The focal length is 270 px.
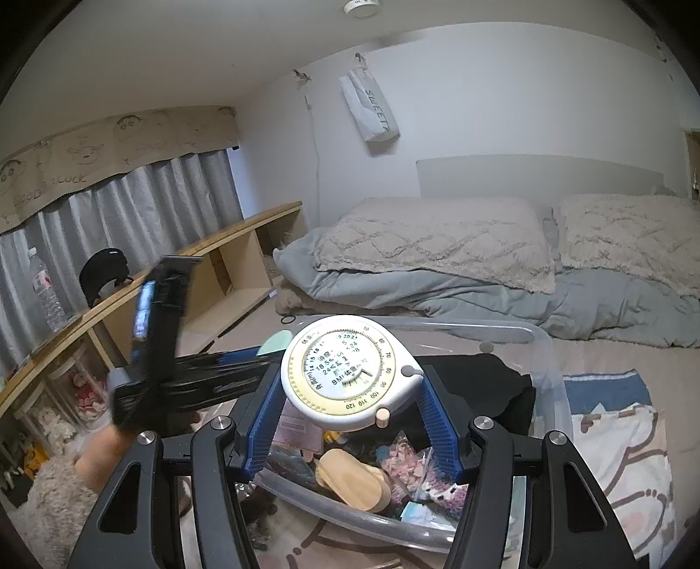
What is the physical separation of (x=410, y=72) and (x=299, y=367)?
44.02 inches

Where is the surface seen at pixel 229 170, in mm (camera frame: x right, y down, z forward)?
(-618, -652, 1142)

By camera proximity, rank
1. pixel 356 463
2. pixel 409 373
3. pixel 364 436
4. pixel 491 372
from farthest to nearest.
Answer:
pixel 364 436, pixel 491 372, pixel 356 463, pixel 409 373

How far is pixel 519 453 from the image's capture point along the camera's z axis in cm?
6.2

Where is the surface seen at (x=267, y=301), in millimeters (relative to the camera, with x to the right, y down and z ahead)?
(-328, 4, 1013)

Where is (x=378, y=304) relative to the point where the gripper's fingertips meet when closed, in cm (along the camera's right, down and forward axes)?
(6.6, -2.7, 57.6)

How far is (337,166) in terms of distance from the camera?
1.054 m

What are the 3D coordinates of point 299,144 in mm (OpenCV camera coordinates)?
(-237, -705, 1055)

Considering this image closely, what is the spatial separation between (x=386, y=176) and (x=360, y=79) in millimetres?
417

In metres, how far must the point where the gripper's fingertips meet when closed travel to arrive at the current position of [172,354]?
0.121

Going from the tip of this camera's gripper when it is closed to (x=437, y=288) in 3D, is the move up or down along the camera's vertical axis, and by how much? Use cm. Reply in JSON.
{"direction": "up", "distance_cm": 6.6}

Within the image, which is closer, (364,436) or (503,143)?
(364,436)

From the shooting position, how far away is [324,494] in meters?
0.245

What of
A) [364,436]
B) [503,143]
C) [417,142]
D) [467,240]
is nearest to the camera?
[364,436]

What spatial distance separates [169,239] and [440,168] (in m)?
1.101

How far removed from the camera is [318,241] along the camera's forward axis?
86.8cm

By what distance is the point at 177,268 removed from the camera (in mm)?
154

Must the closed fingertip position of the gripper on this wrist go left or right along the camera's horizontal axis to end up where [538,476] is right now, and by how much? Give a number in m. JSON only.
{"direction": "right", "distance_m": 0.055}

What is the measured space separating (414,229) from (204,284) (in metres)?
0.869

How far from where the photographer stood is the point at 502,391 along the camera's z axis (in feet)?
0.821

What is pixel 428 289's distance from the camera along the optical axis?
0.642m

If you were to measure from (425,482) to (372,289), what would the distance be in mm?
533

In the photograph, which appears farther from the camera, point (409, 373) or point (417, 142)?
point (417, 142)

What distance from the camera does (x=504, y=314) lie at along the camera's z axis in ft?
1.818

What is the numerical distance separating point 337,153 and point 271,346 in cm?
100.7

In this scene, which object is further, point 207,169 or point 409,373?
point 207,169

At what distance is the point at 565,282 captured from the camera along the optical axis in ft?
1.634
